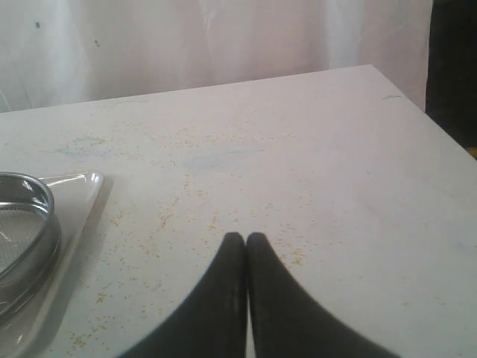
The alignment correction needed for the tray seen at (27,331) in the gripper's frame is 16.6 centimeters left and 15.2 centimeters down.
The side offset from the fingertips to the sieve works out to 16.3 centimeters left.
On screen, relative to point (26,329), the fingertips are higher.
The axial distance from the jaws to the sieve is 15.3 centimeters.
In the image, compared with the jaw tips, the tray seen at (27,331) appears lower.
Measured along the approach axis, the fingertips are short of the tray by 12.8 centimeters.
